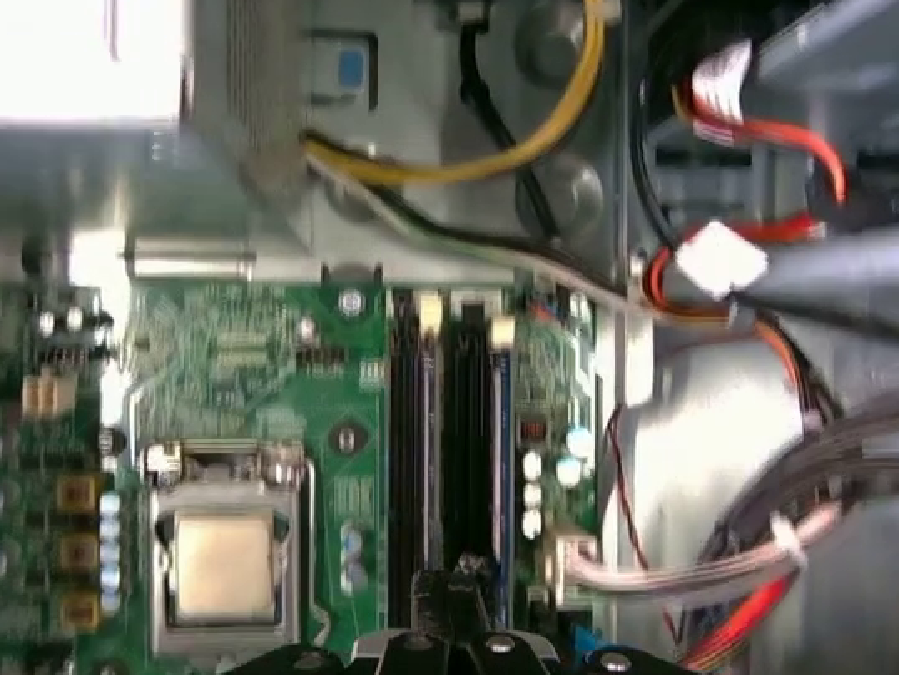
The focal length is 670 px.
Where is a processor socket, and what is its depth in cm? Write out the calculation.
Location: (224, 553)
Endpoints: (223, 515), (223, 624)
Apparent size = 624 - 515 = 109 px
Real size ≈ 3.4 cm
Distance = focal length * real size / apparent size = 670 * 3.4 / 109 = 20.9 cm
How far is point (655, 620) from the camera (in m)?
0.228
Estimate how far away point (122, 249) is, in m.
0.204
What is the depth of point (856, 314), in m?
0.151
